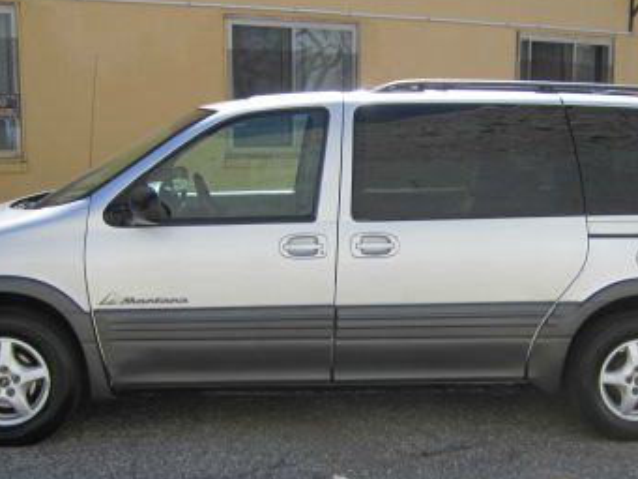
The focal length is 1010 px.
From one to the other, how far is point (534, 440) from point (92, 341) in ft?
7.58

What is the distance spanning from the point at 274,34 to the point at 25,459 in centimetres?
745

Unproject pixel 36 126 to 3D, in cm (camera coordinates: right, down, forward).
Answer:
(-287, -115, 1052)

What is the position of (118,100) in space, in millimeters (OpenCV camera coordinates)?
(-2092, -1457, 10782)

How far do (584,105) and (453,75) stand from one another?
7.42m

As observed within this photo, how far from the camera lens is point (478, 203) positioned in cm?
513

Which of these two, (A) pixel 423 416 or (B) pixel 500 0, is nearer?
(A) pixel 423 416

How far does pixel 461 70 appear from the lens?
12569 millimetres

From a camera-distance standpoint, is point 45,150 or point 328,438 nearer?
point 328,438

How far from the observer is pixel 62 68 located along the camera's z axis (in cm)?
1056

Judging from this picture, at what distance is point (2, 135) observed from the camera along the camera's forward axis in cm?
1050

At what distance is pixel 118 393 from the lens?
5240 mm

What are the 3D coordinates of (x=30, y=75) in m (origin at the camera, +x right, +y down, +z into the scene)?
(-2.90, -1.65, 10.44)

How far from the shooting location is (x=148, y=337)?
5017 mm

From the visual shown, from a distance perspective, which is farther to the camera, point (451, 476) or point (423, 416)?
point (423, 416)

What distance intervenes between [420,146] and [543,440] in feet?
5.45

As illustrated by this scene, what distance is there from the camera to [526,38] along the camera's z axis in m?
13.0

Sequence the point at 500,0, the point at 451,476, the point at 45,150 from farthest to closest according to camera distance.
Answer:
the point at 500,0
the point at 45,150
the point at 451,476

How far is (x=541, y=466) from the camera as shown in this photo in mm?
4848

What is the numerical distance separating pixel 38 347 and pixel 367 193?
1788mm

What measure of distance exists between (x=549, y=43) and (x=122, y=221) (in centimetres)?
951

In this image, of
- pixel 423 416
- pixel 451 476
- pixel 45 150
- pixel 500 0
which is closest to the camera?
pixel 451 476

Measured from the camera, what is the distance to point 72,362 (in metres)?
5.04
